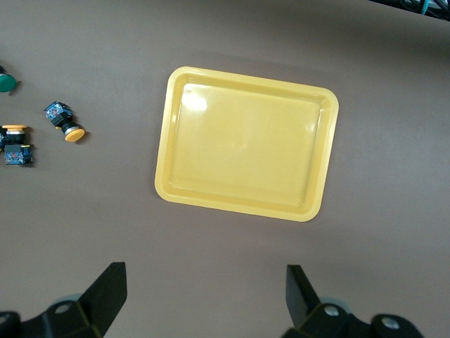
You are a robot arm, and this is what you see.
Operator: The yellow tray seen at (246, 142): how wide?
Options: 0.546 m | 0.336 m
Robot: 0.336 m
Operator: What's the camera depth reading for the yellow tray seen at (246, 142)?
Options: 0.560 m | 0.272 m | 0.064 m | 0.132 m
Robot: 0.560 m
